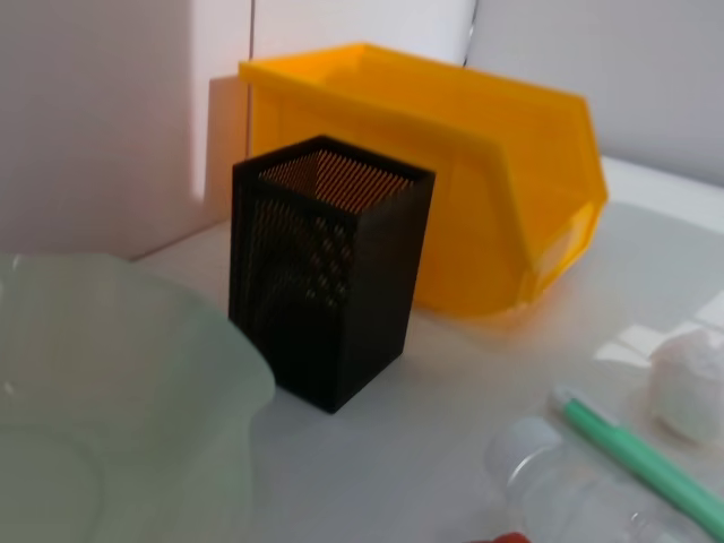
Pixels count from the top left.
How much more remote from the camera is the surface at x=265, y=43 than the surface at x=387, y=285? Roughly is fine. Use a full sentence. From the camera, the surface at x=265, y=43 is more distant than the surface at x=387, y=285 by 151 millimeters.
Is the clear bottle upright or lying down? The clear bottle is lying down.
Camera distance of the pen holder at x=329, y=273? Roughly is fine. Use a full sentence. In camera coordinates, the pen holder at x=329, y=273 has a depth of 310 millimeters.
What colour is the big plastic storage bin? The storage bin is yellow-orange.
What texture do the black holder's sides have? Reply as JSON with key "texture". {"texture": "mesh"}
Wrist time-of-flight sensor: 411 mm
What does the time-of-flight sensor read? 411 mm
